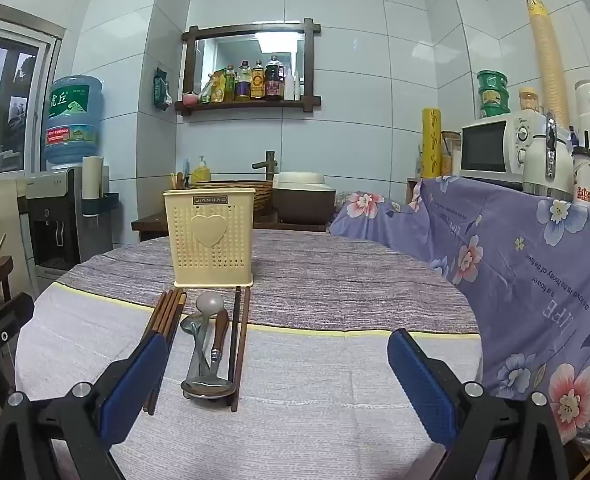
1. Which lies at the greater depth: the spot at <484, 199> or the spot at <96, 247>?
The spot at <96, 247>.
2. Identify whichever of the spot at <66, 338> and the spot at <182, 386> lies farther from the camera.
The spot at <66, 338>.
3. How far does the camera sit from the spot at <313, 372>? Give it in mm. A rough figure will do.
243 mm.
